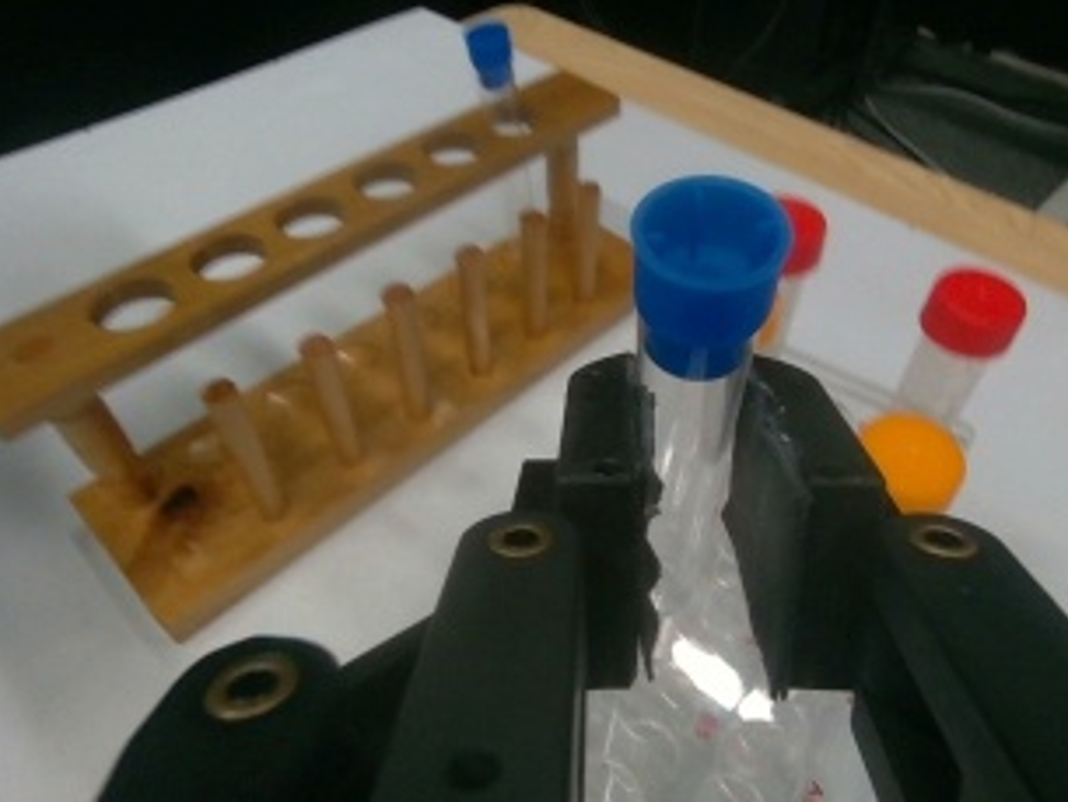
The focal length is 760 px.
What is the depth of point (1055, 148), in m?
1.70
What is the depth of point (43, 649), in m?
0.23
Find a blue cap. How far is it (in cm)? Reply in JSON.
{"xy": [712, 267], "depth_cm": 6.8}
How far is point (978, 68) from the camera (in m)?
1.94
